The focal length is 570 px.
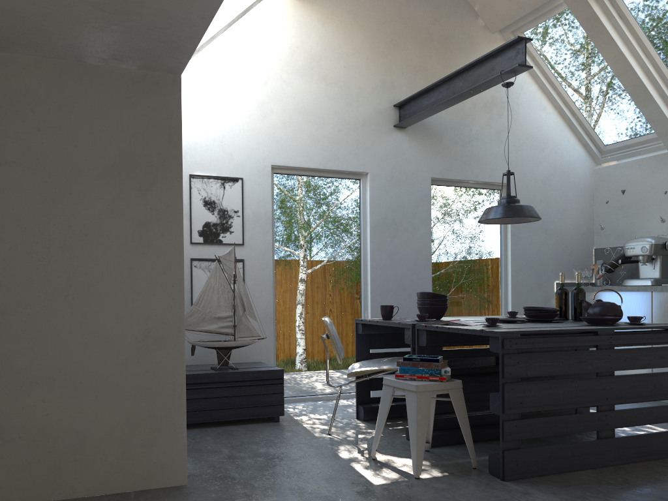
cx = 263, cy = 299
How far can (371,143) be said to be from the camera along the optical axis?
5.37 meters

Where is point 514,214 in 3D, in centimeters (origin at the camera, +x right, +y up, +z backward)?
(175, 59, -397)

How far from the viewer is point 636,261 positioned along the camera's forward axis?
18.1 feet

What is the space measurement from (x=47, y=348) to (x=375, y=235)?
349 cm

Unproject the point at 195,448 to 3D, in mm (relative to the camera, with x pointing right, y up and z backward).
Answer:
(-448, -959, -3666)

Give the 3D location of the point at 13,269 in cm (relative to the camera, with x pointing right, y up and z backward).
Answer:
(-118, 14, -269)

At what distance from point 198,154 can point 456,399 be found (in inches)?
114

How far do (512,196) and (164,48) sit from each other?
273 centimetres

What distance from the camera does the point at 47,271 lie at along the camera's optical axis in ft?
8.98

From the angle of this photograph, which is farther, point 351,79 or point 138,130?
point 351,79

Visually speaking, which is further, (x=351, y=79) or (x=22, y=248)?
(x=351, y=79)

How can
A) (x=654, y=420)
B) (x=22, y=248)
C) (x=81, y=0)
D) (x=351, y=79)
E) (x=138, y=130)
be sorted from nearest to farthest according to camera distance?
(x=81, y=0), (x=22, y=248), (x=138, y=130), (x=654, y=420), (x=351, y=79)

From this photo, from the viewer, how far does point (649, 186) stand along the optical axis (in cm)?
574

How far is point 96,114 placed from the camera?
2807 millimetres

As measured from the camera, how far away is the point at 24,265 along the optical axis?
270 centimetres

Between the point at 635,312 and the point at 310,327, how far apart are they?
3.04 m

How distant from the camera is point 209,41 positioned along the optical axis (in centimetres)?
389

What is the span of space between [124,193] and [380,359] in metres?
2.42

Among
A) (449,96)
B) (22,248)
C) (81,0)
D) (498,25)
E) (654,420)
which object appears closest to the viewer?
(81,0)

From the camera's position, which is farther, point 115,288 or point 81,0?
point 115,288

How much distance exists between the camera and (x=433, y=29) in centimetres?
560

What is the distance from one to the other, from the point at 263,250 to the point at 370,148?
1.46 meters

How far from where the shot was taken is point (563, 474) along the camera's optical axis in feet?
10.3
